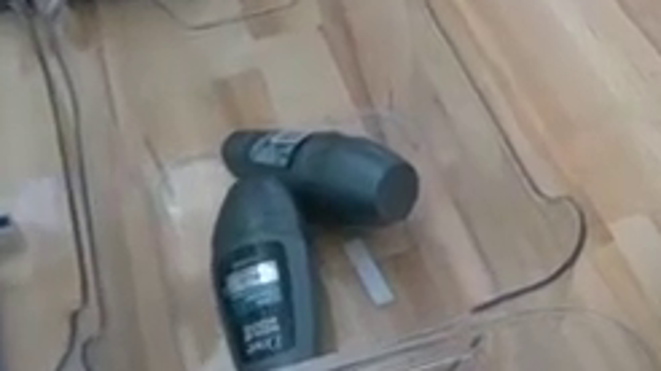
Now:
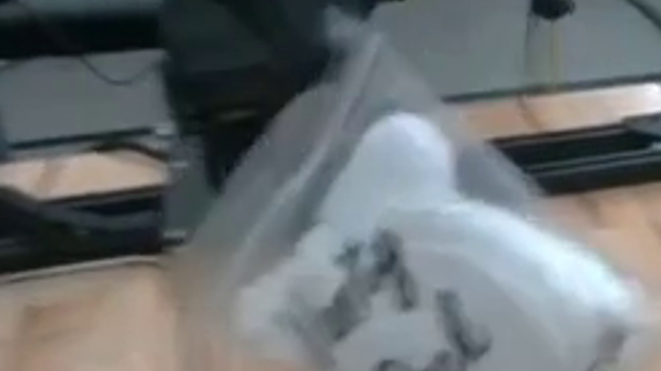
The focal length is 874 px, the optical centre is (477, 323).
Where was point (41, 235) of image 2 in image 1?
out of view
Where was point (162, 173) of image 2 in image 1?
out of view
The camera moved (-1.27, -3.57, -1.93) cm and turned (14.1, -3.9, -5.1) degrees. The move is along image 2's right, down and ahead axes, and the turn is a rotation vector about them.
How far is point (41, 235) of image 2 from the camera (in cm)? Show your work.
Match in image 1: out of view, so can't triangulate
Depth ≈ 62.7 cm
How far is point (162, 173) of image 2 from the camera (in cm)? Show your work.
Match in image 1: out of view, so can't triangulate
Depth ≈ 73.4 cm
